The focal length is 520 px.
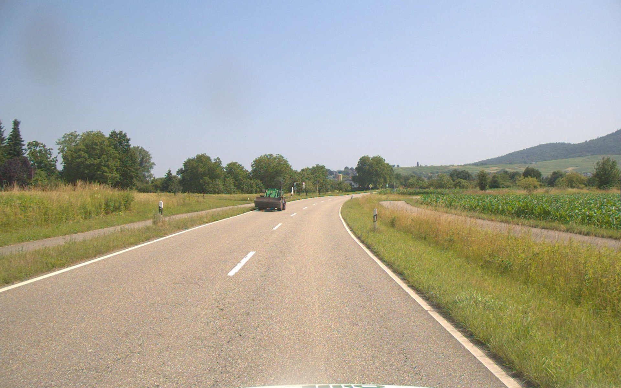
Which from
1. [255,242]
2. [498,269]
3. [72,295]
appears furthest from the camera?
[255,242]

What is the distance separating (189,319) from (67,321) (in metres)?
1.37

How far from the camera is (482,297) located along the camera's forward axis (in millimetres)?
6879

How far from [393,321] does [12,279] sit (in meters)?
6.06

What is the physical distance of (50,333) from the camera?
547cm

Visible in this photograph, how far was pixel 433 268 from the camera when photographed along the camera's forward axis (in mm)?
9890

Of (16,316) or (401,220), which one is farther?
(401,220)

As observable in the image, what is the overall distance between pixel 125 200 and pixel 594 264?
26644 mm

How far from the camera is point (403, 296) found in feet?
26.6

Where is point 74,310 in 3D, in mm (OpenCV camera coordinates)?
(-3064, 1446, 6636)

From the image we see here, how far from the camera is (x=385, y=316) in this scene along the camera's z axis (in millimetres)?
6820

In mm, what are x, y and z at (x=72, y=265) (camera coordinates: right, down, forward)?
(-4820, 1417, 10358)

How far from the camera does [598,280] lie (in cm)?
734

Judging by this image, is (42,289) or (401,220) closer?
(42,289)

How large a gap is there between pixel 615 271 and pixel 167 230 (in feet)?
46.9

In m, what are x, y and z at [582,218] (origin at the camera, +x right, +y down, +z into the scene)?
(10.47, 1.03, 20.49)

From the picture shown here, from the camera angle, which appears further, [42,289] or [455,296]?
[42,289]

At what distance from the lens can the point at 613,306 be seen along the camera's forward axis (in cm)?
664

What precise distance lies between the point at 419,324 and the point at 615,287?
2661 millimetres

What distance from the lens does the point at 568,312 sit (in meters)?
6.04

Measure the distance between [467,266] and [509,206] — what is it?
1834 centimetres

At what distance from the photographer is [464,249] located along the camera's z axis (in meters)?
12.5

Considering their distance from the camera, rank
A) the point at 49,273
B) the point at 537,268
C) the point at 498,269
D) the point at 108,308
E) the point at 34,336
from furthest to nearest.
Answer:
the point at 498,269
the point at 49,273
the point at 537,268
the point at 108,308
the point at 34,336
